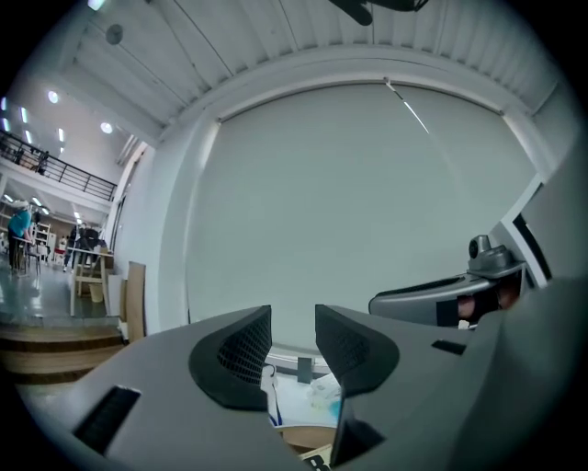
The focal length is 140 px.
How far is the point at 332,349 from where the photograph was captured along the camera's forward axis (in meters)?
0.084

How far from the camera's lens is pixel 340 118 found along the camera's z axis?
28.85 inches

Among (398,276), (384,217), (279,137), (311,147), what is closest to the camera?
(398,276)

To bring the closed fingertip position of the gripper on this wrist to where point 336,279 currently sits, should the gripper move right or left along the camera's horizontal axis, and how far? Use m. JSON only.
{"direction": "right", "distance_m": 0.184}

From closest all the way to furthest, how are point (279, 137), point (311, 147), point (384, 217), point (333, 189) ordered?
point (384, 217), point (333, 189), point (311, 147), point (279, 137)

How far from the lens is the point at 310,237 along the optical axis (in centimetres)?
64.9

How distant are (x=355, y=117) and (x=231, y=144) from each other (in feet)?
3.265

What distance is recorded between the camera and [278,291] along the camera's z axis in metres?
0.650

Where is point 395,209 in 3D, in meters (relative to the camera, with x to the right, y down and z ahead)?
(0.470, -0.127, 0.544)

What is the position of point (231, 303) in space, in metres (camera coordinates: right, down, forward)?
(-0.351, 0.383, 0.725)

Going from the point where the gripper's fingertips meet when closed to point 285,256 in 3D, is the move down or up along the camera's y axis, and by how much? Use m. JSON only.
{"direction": "down", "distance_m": 0.040}

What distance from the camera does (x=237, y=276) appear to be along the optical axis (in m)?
0.743

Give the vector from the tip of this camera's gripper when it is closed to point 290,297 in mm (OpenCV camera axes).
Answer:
(-16, 232, 514)

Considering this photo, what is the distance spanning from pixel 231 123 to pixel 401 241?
67.61 inches

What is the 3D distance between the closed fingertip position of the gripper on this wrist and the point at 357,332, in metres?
0.054

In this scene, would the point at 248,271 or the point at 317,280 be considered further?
the point at 248,271

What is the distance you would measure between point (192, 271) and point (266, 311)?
1.074m

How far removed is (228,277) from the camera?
30.03 inches

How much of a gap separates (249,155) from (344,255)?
3.013 feet

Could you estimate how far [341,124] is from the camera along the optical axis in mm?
722

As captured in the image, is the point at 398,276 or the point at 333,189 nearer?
the point at 398,276

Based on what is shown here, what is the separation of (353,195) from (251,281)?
68.1 cm

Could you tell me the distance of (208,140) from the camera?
3.650 feet

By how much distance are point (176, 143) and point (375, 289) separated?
6.792 feet

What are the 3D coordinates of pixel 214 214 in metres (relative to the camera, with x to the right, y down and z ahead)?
(-0.549, -0.157, 0.898)

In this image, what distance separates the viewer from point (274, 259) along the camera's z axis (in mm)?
689

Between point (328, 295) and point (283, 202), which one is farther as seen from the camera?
point (283, 202)
